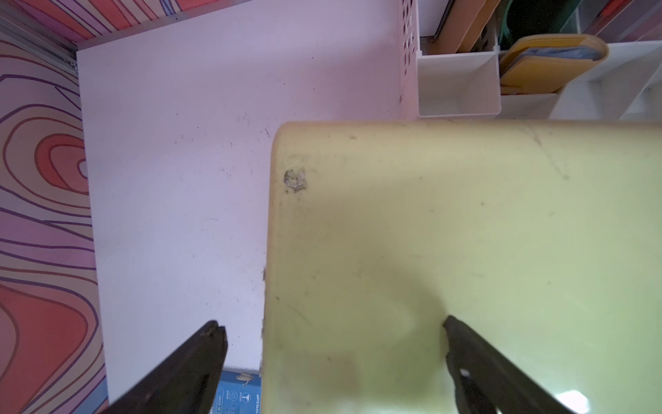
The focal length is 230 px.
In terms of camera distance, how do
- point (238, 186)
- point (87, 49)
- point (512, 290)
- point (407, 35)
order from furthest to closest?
1. point (87, 49)
2. point (238, 186)
3. point (407, 35)
4. point (512, 290)

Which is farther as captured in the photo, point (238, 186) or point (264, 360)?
point (238, 186)

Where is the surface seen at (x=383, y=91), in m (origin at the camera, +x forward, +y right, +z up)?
(0.343, 0.077, 0.156)

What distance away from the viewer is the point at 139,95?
382 mm

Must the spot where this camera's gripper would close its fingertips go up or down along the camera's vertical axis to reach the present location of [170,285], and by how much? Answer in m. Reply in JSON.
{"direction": "down", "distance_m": 0.065}

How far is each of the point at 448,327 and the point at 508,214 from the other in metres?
0.051

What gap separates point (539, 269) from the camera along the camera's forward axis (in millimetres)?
97

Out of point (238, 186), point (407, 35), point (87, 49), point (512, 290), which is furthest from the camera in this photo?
point (87, 49)

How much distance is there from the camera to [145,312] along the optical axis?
0.353 m

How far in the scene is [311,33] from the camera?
36.2 cm

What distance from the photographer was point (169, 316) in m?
0.348

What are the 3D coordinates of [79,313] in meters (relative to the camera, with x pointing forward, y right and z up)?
(0.366, -0.399, -0.162)

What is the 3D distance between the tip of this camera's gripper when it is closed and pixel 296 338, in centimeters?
1.5

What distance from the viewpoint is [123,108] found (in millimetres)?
383

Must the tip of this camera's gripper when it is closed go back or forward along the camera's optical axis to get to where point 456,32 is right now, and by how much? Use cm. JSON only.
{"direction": "forward", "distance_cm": 15.4}

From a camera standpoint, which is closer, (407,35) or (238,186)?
(407,35)

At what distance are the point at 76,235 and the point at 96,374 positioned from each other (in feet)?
0.691

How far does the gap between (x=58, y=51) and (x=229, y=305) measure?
50.2 centimetres

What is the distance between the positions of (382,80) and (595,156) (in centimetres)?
29.2

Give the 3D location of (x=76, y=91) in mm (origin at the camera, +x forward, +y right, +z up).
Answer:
(404, -445, 185)

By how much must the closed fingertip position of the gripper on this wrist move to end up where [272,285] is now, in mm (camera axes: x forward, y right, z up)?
(4, -25, 18)

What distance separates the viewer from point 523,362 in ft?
0.308

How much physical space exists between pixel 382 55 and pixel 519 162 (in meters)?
0.313

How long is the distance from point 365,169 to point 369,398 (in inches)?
3.50

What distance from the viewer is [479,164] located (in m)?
0.100

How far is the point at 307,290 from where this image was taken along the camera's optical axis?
99 millimetres

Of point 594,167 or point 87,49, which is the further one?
point 87,49
